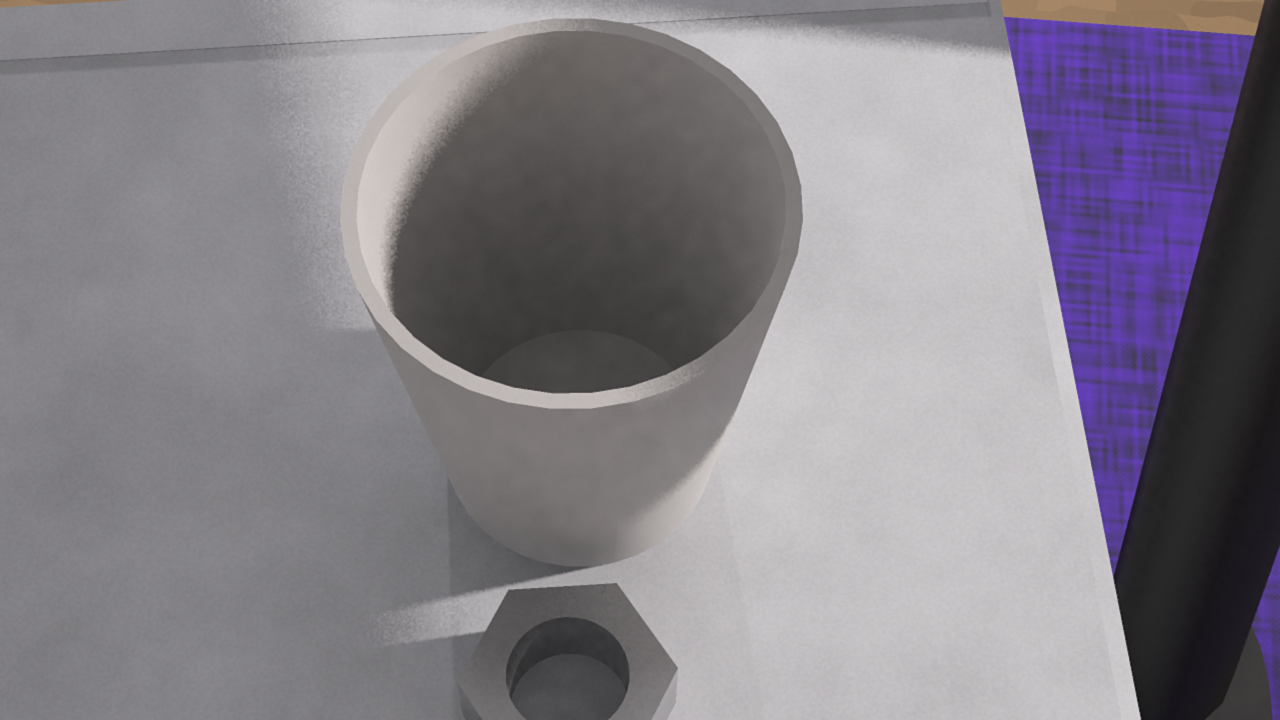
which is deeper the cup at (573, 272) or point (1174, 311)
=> Point (1174, 311)
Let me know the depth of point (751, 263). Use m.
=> 0.442m
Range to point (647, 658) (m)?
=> 0.452m
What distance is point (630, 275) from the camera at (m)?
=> 0.488m
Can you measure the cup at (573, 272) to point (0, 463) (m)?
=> 0.133m
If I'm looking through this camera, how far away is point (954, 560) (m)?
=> 0.485m
